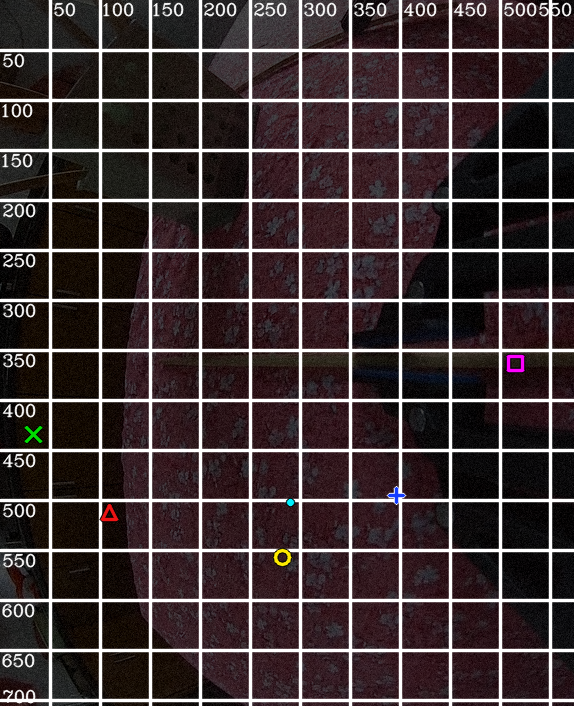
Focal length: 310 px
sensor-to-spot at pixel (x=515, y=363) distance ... 0.09 m
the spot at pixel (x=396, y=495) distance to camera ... 0.11 m
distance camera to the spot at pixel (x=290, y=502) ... 0.15 m
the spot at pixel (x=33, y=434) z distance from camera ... 0.83 m
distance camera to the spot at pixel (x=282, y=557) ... 0.14 m
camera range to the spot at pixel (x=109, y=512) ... 1.04 m
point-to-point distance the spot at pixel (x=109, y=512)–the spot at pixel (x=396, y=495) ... 1.38 m
